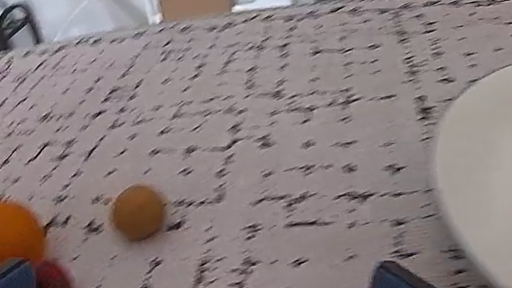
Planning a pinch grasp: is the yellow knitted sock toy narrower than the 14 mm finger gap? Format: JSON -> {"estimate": null}
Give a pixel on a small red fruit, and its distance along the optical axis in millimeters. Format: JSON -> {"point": [55, 285], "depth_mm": 224}
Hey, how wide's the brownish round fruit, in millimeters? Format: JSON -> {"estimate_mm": 27}
